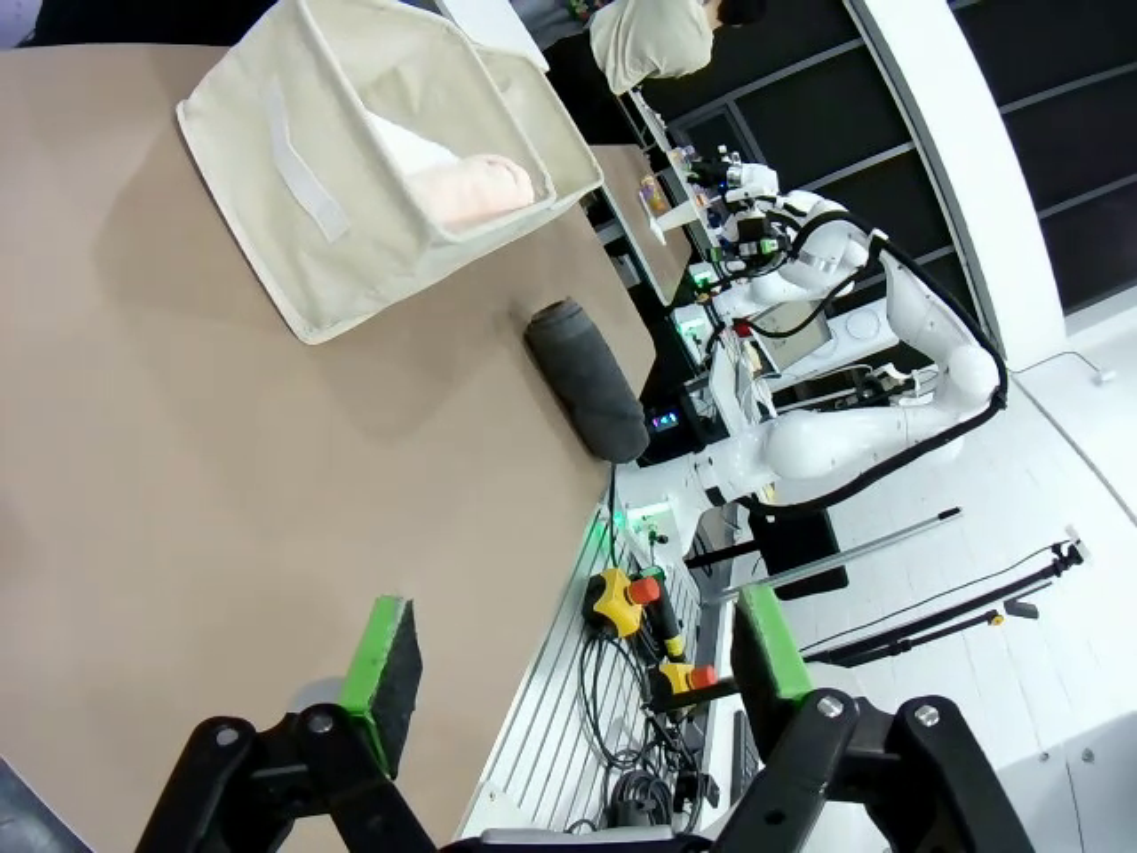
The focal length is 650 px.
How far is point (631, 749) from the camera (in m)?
0.876
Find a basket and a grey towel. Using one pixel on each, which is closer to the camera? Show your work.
Basket: at (363, 159), depth ≈ 34.9 cm
Grey towel: at (592, 379), depth ≈ 72.8 cm
Compare the depths: 34.9 < 72.8
Closer to the camera: basket
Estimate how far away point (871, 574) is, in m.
2.978
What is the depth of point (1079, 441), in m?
2.757
